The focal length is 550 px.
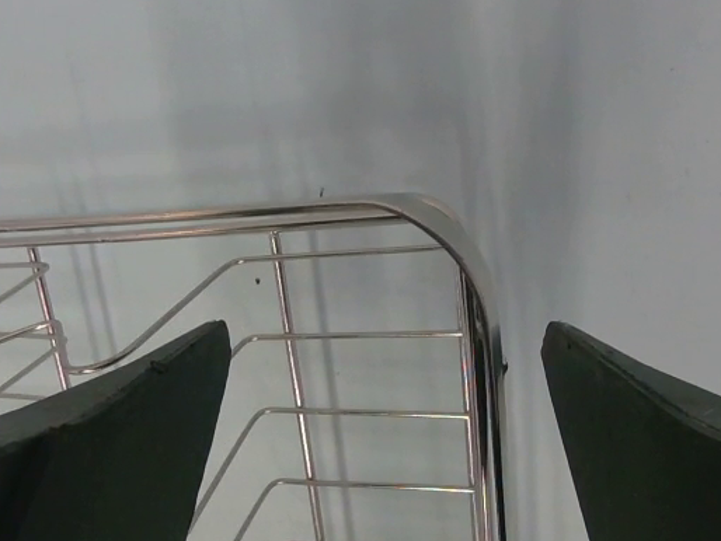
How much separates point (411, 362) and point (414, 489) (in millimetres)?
56

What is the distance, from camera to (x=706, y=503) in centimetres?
7.1

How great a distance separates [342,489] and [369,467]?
1.8 centimetres

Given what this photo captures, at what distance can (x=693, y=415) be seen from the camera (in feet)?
0.25

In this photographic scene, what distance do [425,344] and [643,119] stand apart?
0.11 m

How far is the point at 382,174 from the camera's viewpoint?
0.20 m

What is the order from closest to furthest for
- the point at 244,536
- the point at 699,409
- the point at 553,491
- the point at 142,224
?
the point at 699,409 → the point at 553,491 → the point at 142,224 → the point at 244,536

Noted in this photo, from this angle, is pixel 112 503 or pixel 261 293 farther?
pixel 261 293

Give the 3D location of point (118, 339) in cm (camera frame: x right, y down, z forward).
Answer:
(-11.1, 3.1, 25.5)

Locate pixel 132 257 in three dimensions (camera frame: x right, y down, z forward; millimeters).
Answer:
(-99, -6, 242)

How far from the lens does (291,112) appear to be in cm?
20.7

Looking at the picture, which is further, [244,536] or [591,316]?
[244,536]

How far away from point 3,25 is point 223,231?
0.425ft

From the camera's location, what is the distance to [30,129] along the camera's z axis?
0.797 feet

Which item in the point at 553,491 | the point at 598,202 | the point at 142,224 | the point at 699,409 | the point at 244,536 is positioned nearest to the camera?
the point at 699,409

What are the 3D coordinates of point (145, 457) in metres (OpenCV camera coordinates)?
(-0.039, 0.034, 0.101)

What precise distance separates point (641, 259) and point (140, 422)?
0.16m

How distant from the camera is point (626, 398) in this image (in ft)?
0.31

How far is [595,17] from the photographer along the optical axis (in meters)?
0.17

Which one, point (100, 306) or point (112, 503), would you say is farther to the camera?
point (100, 306)

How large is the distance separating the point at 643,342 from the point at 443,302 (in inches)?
2.84

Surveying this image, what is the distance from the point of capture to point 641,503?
90 millimetres

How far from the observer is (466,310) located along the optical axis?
0.670 ft
